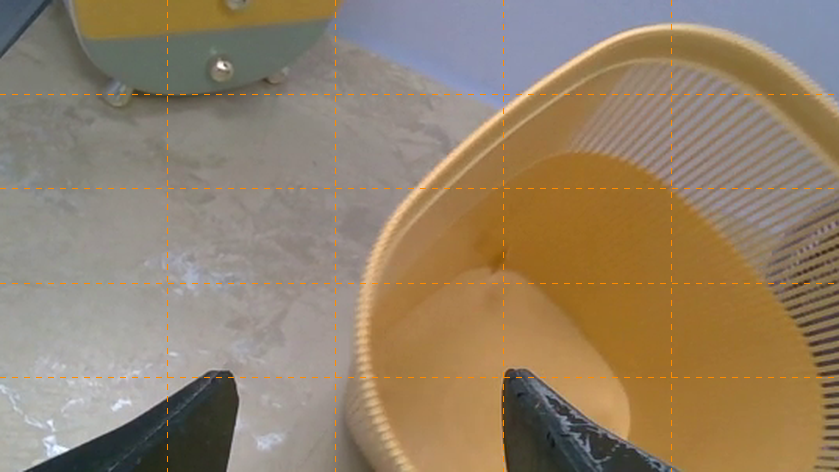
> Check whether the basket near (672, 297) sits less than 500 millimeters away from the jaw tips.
yes
